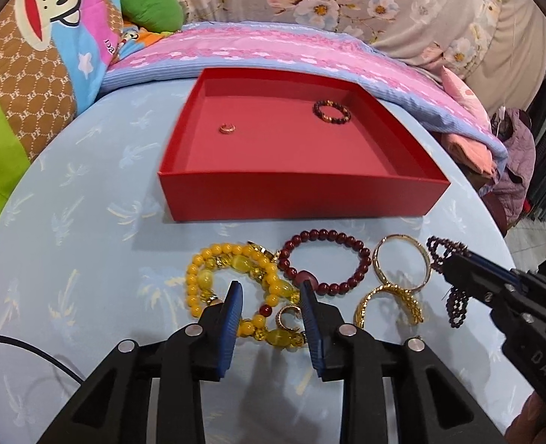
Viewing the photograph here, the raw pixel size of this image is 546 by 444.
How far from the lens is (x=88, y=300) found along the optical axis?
4.55 inches

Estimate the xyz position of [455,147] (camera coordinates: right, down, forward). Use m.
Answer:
(0.486, -0.201, 0.448)

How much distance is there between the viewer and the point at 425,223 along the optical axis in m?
0.20

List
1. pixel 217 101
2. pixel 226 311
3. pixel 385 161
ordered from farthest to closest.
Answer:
pixel 217 101
pixel 385 161
pixel 226 311

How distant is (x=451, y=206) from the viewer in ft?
0.73

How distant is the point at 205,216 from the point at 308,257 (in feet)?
0.26

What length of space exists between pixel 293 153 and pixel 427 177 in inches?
5.62

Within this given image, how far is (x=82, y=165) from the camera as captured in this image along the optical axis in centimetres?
19.2

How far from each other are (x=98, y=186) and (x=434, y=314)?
1.057ft

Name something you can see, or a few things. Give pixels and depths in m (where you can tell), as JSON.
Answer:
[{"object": "small gold ring", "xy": [289, 315]}, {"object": "black cable", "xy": [28, 346]}, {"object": "red tray", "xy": [300, 197], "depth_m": 0.157}, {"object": "yellow bead bracelet", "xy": [232, 279]}, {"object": "dark purple bead strand", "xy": [456, 307]}, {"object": "thin gold bangle", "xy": [401, 260]}]

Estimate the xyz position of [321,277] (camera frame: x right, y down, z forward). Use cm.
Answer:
(3.4, 3.8, 15.4)

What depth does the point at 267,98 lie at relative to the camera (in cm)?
30.9

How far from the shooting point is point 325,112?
0.31 meters

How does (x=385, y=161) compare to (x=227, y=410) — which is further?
(x=385, y=161)

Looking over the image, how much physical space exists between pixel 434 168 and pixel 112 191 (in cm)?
30.8

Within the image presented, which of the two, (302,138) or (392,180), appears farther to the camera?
(302,138)

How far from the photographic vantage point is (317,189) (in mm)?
153

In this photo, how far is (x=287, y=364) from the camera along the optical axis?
116mm
